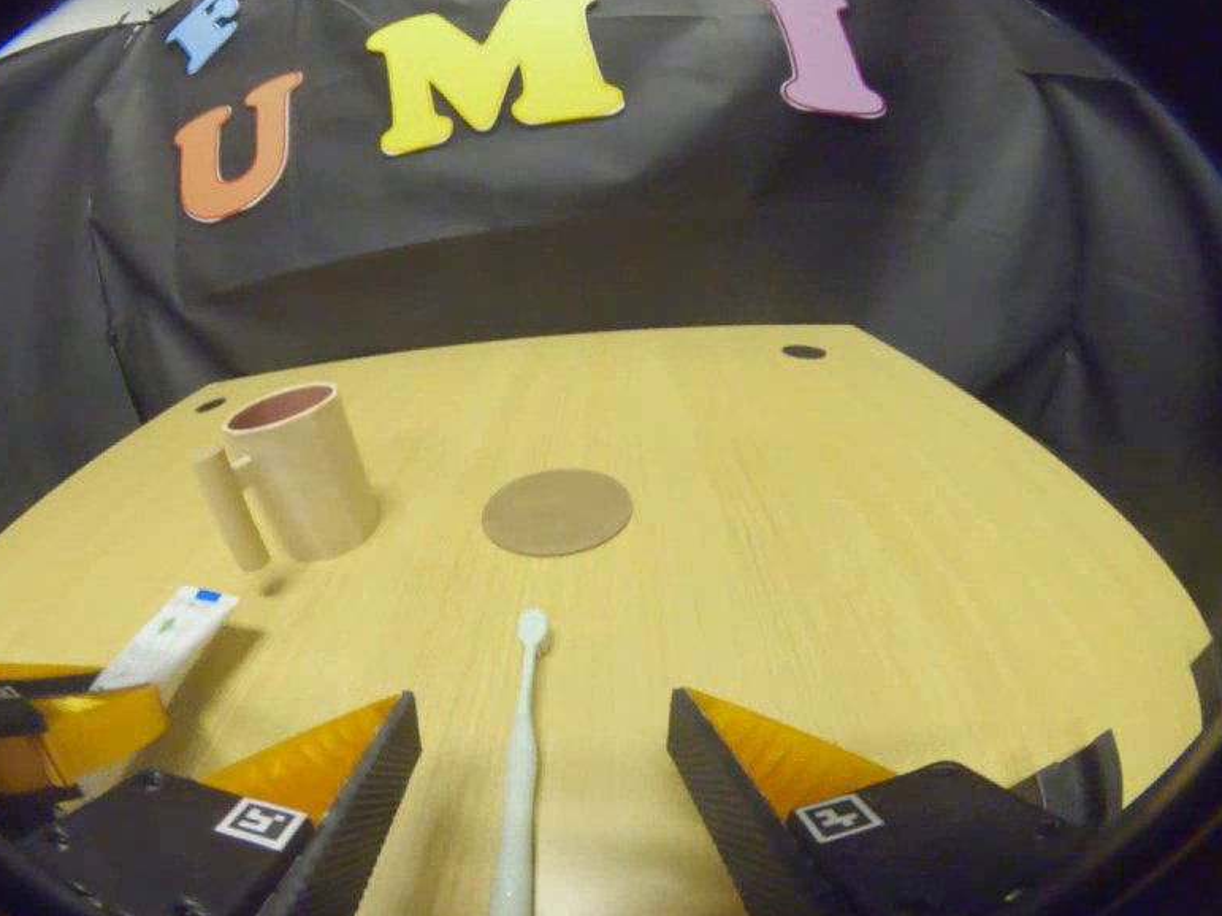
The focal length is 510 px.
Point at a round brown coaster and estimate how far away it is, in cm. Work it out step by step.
Pixel: (557, 511)
Edges: (482, 518), (632, 508)
Size in pixels = √((632 − 482)² + (518 − 508)²) = 150 px
True size ≈ 8.6 cm
Distance from the camera = focal length × true size ÷ size in pixels = 510 × 8.6 ÷ 150 = 29.2 cm
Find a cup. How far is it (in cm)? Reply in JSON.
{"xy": [303, 473], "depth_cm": 24.0}
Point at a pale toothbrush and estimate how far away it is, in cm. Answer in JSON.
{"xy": [519, 785], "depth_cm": 13.5}
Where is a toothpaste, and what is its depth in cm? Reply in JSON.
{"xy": [168, 642], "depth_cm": 17.2}
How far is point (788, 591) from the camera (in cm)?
20.7
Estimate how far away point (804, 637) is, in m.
0.181
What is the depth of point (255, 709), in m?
0.172
